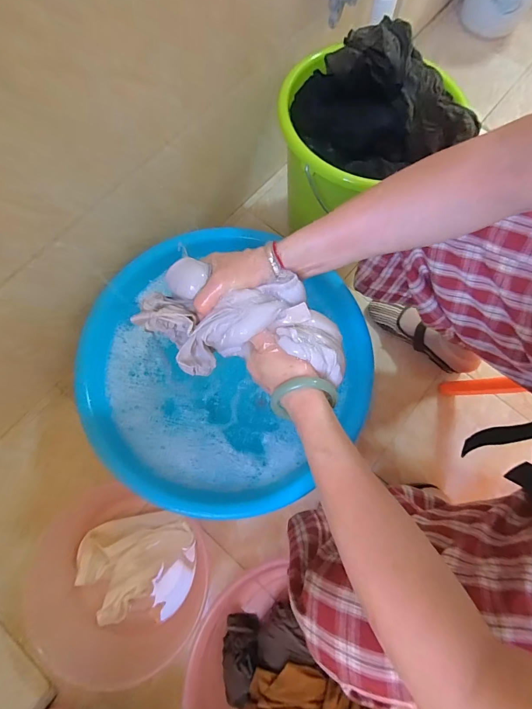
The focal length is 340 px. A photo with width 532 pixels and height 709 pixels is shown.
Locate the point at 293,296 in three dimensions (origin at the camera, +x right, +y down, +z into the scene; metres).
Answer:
(0.029, -0.060, 0.348)

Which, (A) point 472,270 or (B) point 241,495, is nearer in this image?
(A) point 472,270

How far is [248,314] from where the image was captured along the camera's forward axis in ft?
1.144

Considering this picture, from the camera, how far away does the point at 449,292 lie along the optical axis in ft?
1.325

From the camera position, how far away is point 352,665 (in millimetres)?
254

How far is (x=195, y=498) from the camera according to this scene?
0.541 m

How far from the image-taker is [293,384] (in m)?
0.327

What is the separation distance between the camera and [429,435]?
704 mm

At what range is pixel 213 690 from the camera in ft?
1.908

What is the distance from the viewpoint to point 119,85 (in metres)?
0.421

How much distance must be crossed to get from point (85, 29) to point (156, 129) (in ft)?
0.485

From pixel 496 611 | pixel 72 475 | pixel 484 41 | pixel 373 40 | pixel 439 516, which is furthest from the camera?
pixel 484 41

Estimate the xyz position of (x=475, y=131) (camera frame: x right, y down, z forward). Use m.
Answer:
(0.312, -0.332, 0.499)

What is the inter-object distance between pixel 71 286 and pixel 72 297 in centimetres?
2.4

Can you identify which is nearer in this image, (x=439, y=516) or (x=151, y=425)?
(x=439, y=516)

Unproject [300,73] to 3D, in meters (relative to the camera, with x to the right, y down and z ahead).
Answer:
(0.059, -0.473, 0.563)

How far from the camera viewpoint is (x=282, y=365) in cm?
34.1

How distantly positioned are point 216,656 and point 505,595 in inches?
22.32

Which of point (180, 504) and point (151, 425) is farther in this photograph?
point (151, 425)

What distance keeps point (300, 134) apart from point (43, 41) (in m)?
0.351

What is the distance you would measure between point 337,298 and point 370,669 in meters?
0.492

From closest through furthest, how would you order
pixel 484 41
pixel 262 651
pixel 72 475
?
1. pixel 262 651
2. pixel 72 475
3. pixel 484 41

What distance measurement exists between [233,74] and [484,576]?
0.734m
